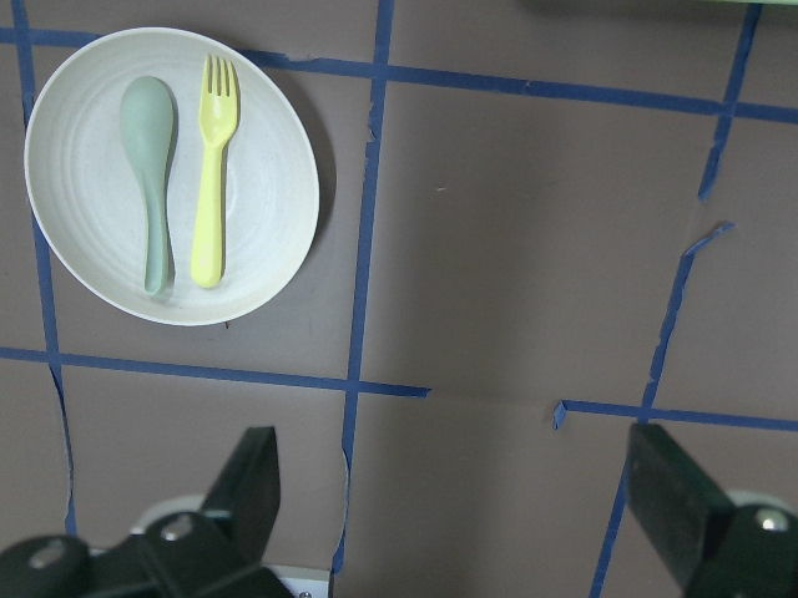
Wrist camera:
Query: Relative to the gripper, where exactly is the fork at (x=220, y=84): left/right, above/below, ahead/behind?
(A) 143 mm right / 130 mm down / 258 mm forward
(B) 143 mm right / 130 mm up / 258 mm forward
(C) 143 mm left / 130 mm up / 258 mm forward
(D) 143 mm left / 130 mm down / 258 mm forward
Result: (C) 143 mm left / 130 mm up / 258 mm forward
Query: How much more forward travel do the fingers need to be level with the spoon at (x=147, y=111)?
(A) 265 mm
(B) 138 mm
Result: (A) 265 mm
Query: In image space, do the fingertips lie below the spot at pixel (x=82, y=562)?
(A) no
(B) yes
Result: (A) no
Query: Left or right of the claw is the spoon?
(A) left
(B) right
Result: (A) left
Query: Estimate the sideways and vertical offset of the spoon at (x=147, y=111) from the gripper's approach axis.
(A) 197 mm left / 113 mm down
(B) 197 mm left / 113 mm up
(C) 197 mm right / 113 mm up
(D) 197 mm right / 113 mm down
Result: (B) 197 mm left / 113 mm up
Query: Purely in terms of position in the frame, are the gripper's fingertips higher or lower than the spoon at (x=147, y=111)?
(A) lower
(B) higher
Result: (A) lower
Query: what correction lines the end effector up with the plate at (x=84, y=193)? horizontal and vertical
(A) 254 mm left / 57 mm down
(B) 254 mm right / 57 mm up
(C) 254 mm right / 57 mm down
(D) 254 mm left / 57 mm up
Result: (D) 254 mm left / 57 mm up
